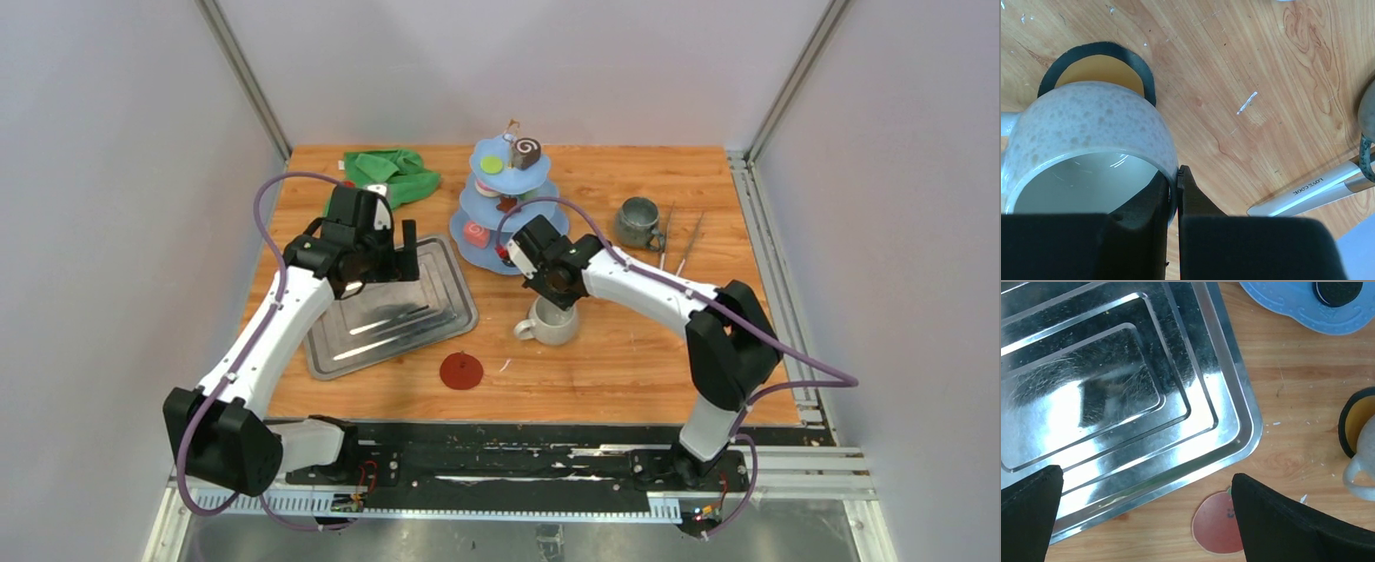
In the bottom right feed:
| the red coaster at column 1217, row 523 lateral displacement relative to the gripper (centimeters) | right by 7.9 |
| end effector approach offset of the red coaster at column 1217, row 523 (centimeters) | 6.8 |
